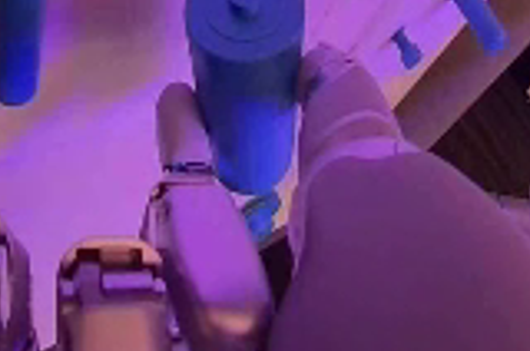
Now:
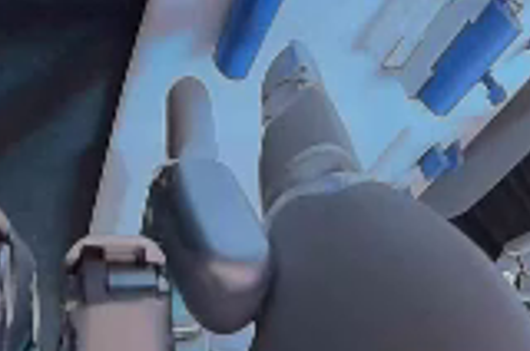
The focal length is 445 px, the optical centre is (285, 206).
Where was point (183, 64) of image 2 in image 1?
out of view
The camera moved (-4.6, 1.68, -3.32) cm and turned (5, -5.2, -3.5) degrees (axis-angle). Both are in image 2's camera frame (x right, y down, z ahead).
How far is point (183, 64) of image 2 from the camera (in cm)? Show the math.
In image 1: out of view, so can't triangulate
Depth by eye ≈ 15.3 cm
